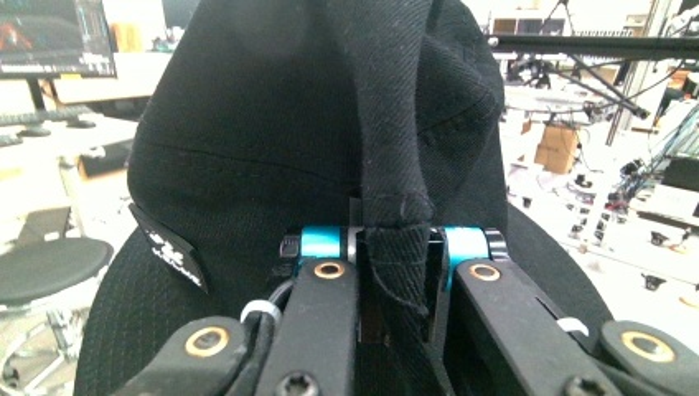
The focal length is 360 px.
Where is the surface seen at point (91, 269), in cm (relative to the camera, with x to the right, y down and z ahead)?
(-67.1, 18.6, 92.2)

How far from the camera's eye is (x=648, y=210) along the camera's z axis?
95.99 inches

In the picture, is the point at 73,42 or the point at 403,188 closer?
the point at 403,188

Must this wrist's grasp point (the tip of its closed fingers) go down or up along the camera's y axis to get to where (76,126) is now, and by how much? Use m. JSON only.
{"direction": "up", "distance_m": 0.279}

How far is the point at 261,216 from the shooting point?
110mm

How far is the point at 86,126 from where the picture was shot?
1350 millimetres

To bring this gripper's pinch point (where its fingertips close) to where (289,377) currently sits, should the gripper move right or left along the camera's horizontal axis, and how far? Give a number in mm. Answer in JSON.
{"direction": "left", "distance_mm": 18}

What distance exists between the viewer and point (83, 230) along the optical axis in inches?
63.02

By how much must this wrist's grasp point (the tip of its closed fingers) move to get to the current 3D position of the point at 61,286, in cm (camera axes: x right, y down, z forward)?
(-70.9, 20.6, 74.8)

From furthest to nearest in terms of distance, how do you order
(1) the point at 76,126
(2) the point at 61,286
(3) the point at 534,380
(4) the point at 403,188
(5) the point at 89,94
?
(5) the point at 89,94
(1) the point at 76,126
(2) the point at 61,286
(4) the point at 403,188
(3) the point at 534,380

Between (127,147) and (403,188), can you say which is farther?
(127,147)

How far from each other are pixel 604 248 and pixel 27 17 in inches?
116.69

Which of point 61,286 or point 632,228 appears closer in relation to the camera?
point 61,286

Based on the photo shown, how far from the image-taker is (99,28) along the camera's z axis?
4.784 ft

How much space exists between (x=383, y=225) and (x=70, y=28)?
1.84 metres

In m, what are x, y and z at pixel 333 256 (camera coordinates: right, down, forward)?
(-0.004, 0.014, 0.084)

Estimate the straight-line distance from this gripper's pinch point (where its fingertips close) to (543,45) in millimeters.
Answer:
1062

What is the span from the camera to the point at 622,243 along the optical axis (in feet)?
7.15

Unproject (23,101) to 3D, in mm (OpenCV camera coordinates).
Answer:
(-1445, -428, 1576)

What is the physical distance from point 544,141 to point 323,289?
3.94m

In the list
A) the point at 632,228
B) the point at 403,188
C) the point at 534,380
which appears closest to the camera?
the point at 534,380

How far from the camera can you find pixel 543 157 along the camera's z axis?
11.508 feet

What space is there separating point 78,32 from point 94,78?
0.18m

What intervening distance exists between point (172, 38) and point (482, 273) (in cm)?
303.1

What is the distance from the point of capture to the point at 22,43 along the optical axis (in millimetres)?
1302

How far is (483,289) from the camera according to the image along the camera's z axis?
0.226 ft

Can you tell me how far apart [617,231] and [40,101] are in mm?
3193
